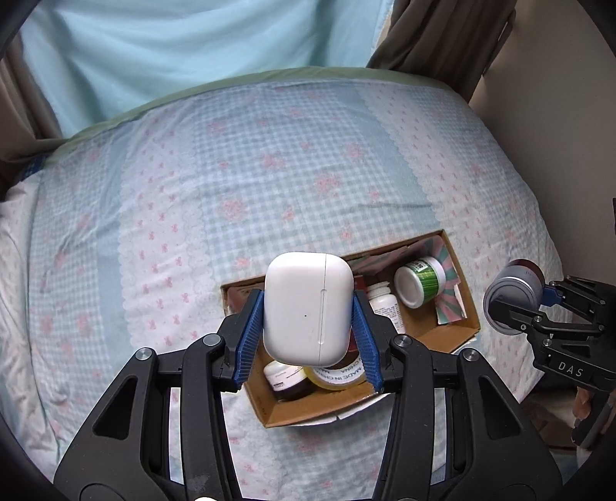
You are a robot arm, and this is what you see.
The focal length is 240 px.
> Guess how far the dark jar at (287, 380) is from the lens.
9.8 in
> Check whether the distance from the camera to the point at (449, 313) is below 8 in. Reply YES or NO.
NO
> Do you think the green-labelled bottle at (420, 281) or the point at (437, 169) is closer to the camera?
the green-labelled bottle at (420, 281)
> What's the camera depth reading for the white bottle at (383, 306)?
12.2 in
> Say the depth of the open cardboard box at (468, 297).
10.8 in
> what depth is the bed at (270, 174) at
16.2 in
